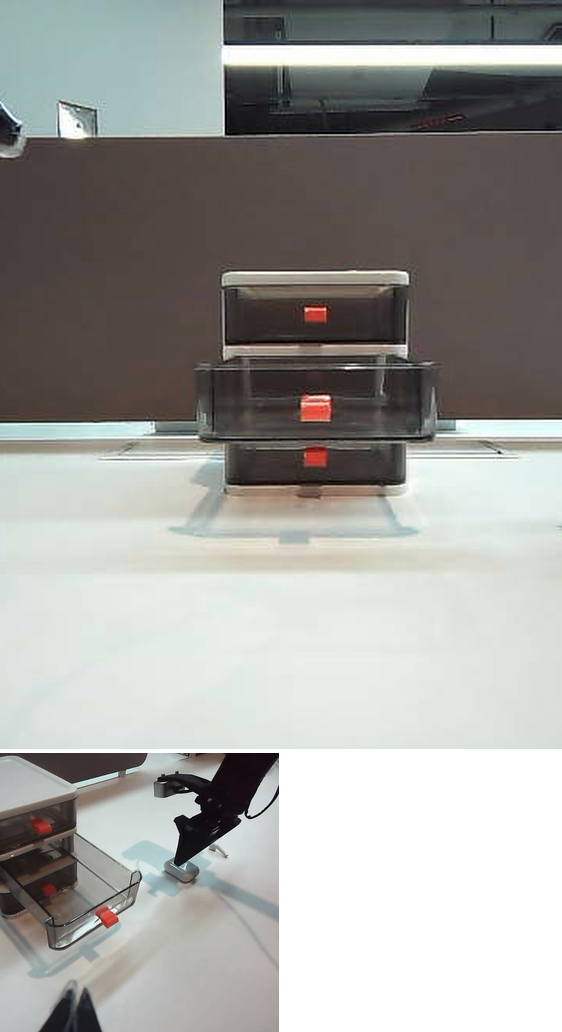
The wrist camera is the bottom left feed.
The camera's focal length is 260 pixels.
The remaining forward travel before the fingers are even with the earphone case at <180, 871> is 348 millimeters.
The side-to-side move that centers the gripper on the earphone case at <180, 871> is 138 millimeters right.
